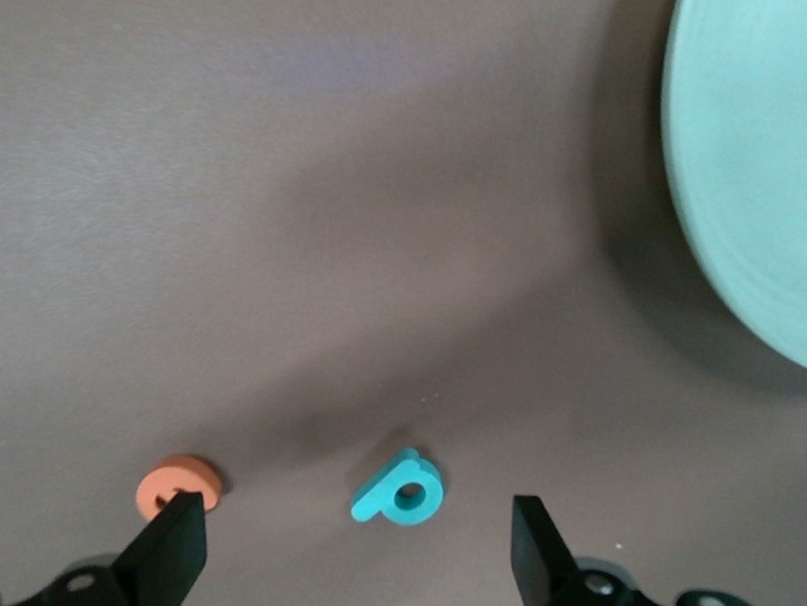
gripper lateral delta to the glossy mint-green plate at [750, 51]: 11.9 cm to the right
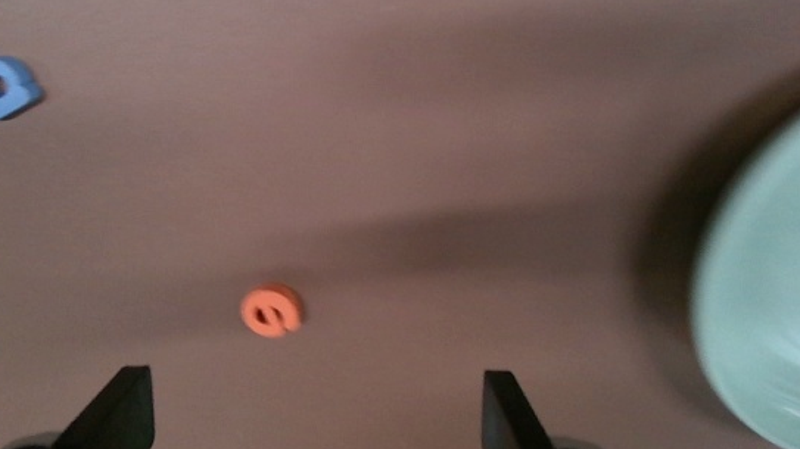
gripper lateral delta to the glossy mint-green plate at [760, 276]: 18.9 cm to the right
